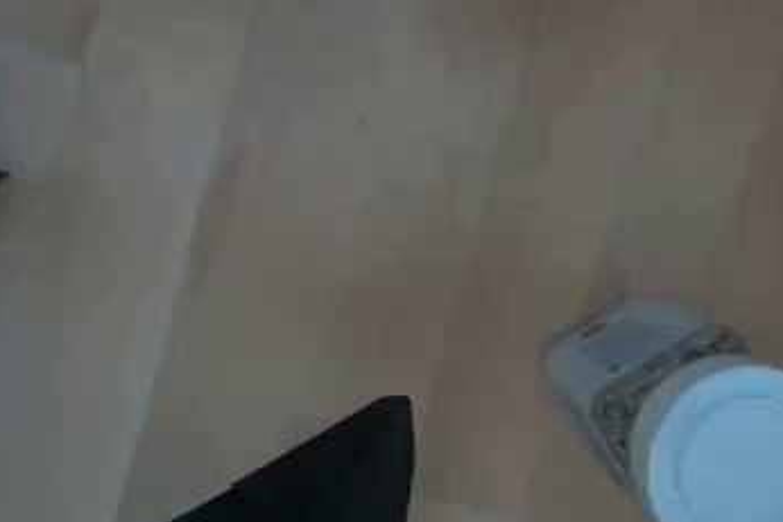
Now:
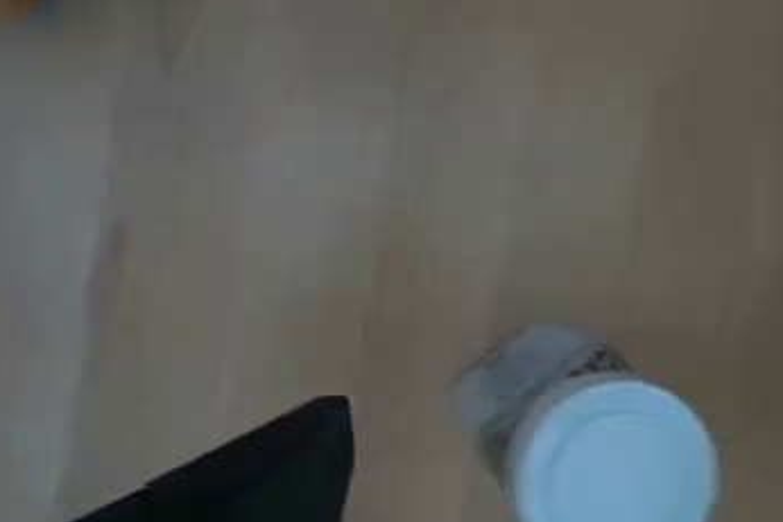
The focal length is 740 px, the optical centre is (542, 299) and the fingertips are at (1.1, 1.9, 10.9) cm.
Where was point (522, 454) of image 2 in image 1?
[653, 430]
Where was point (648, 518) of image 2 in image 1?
[768, 506]
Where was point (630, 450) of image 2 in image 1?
[762, 436]
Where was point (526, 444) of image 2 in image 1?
[658, 420]
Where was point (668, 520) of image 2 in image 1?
out of view
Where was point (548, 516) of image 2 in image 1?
[676, 493]
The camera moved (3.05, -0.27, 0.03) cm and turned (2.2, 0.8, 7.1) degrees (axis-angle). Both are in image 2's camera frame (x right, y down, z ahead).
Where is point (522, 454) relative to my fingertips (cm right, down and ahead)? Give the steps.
Same point in image 1: (653, 430)
Lens distortion: small
Corrected for the turn = (653, 430) rotated by (-2.2, -0.8, -7.1) degrees = (660, 445)
Disparity in x = 660 - 522 = 138 px
Pixels from centre = 660 - 542 = 118 px
Depth = (focal length * move right - pixels from centre * move ahead) / disparity = (740 * 3.05 - 118 * 0.03) / 138 = (2257 - 3.54) / 138 = 2253.46 / 138 = 16.3 cm
Right of the camera = (x - centre x) * depth / focal length = (522 - 542) * 16.3 / 740 = -0.4 cm
Down from the camera = (y - centre y) * depth / focal length = (454 - 299) * 16.3 / 740 = 3.4 cm
Offset = (right, down, depth) - fingertips = (-0.4, 3.4, 16.3) - (1.1, 1.9, 10.9) = (-1.5, 1.5, 5.4) cm
If I closed now, would that point be between the fingertips? no
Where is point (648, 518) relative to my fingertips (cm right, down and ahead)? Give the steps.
Same point in image 1: (768, 506)
Lens distortion: small
Corrected for the turn = (768, 506) rotated by (-2.2, -0.8, -7.1) degrees = (785, 507)
Disparity in x = 785 - 648 = 137 px
Pixels from centre = 785 - 542 = 243 px
Depth = (focal length * move right - pixels from centre * move ahead) / disparity = (740 * 3.05 - 243 * 0.03) / 137 = (2257 - 7.29) / 137 = 2249.71 / 137 = 16.4 cm
Right of the camera = (x - centre x) * depth / focal length = (648 - 542) * 16.4 / 740 = 2.3 cm
Down from the camera = (y - centre y) * depth / focal length = (518 - 299) * 16.4 / 740 = 4.9 cm
Offset = (right, down, depth) - fingertips = (2.3, 4.9, 16.4) - (1.1, 1.9, 10.9) = (1.2, 3.0, 5.5) cm
If I closed now, would that point be between the fingertips? no
